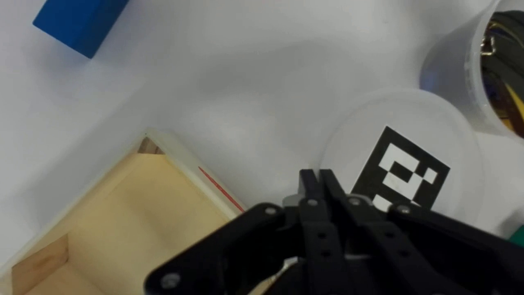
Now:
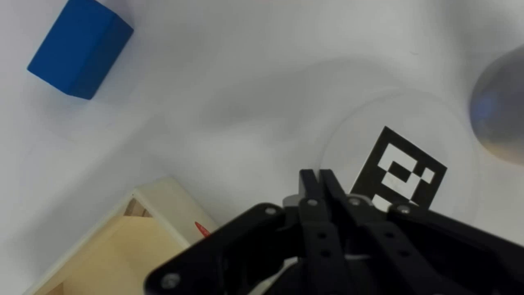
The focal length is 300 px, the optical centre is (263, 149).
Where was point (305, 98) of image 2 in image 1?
[293, 61]
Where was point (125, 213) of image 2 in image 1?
[139, 150]
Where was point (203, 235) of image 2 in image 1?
[206, 178]
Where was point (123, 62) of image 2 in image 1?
[124, 23]
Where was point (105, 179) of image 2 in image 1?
[107, 135]
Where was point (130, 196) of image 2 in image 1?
[143, 135]
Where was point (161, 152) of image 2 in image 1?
[162, 109]
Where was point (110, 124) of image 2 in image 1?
[112, 82]
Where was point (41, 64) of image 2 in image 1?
[46, 20]
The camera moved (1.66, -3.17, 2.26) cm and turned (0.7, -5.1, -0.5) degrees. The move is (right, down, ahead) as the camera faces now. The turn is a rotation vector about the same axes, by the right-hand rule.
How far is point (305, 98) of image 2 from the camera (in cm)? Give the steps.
In image 1: (293, 61)
Lens distortion: small
With the camera's turn undone = (293, 61) rotated by (-0.7, 5.1, 0.5) degrees = (321, 64)
Disparity in y = 64 - 98 = -34 px
Pixels from centre = 64 - 149 = -85 px
Depth = (focal length * move down - pixels from centre * move ahead) / disparity = (300 * (-3.17) - (-85) * 2.26) / (-34) = (-951 - (-192.1)) / (-34) = -758.9 / (-34) = 22.3 cm
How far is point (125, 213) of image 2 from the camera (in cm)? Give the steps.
In image 1: (139, 150)
Lens distortion: small
With the camera's turn undone = (139, 150) rotated by (-0.7, 5.1, 0.5) degrees = (169, 153)
Disparity in y = 153 - 213 = -60 px
Pixels from centre = 153 - 149 = 4 px
Depth = (focal length * move down - pixels from centre * move ahead) / disparity = (300 * (-3.17) - 4 * 2.26) / (-60) = (-951 - 9.04) / (-60) = -960.04 / (-60) = 16.0 cm
